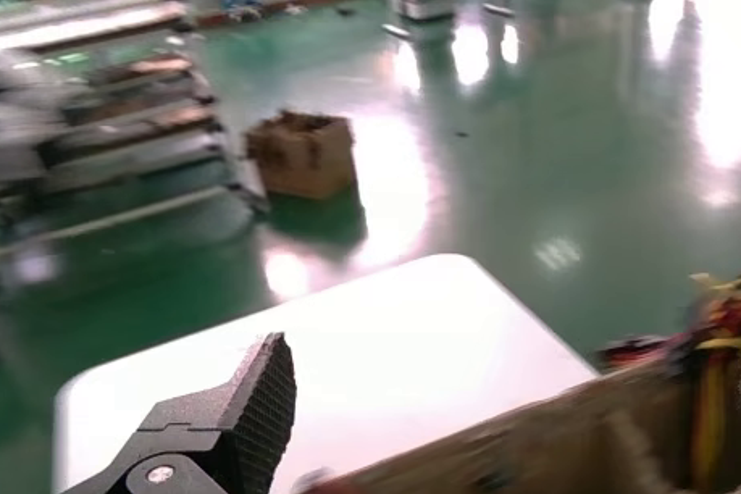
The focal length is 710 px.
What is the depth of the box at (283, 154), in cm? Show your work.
True size ≈ 43.1 cm
Edge pixels: (247, 154), (351, 154)
Size in the image = 351 - 247 = 104 px
Distance from the camera = focal length · true size / size in the image = 710 · 43.1 / 104 = 294.2 cm
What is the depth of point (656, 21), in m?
4.93
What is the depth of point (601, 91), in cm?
381.1
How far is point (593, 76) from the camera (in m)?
4.03
